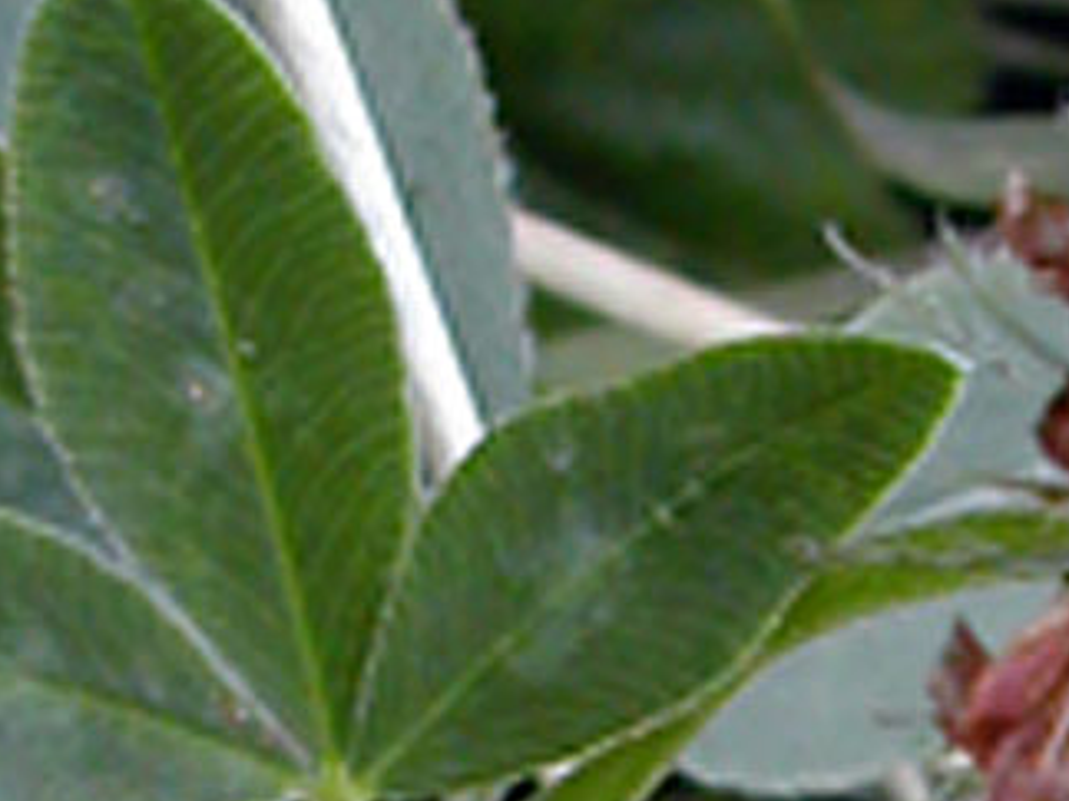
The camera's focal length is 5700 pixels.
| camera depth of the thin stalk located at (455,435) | 14.7 centimetres. |
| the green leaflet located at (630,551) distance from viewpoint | 13.7 centimetres. |
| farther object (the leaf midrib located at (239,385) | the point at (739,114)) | The point at (739,114). |
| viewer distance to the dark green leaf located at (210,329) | 13.7 centimetres. |
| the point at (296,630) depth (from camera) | 14.0 centimetres. |
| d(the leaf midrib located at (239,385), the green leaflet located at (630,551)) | 1.0 centimetres. |
